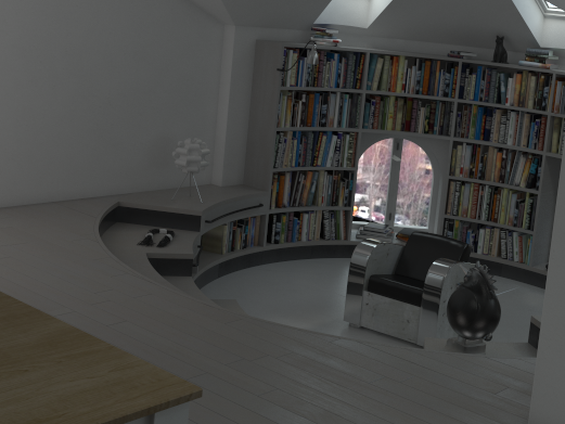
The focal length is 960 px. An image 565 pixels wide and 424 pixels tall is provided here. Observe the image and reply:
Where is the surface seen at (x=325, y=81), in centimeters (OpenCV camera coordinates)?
(41, -123, 903)

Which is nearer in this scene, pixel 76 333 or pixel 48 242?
pixel 76 333

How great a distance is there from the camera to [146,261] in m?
7.03

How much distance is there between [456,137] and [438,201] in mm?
819

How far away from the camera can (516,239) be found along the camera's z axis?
9161 millimetres

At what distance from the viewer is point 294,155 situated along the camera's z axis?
9.00 metres

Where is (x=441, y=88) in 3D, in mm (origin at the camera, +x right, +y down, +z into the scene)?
(1548, -1198, 9216)

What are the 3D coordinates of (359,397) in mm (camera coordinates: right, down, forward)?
(361, 854, 4547)

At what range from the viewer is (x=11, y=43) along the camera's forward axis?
7.23 m

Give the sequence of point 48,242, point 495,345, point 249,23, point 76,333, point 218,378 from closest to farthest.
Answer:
point 76,333, point 218,378, point 495,345, point 48,242, point 249,23

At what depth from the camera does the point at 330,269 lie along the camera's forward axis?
29.8 feet

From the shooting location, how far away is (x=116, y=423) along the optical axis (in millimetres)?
2350

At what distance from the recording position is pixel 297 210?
30.1 feet

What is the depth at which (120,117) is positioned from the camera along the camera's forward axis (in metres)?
8.10

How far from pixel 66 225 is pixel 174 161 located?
1.36m

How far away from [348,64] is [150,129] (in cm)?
202

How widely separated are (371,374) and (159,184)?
4.17 meters

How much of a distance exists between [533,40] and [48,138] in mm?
4483

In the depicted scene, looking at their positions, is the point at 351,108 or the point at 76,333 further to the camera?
the point at 351,108

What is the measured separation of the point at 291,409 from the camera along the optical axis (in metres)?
4.37

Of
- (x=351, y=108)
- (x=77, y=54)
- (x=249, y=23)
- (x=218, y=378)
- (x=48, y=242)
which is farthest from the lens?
(x=351, y=108)

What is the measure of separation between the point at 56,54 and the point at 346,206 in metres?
3.23
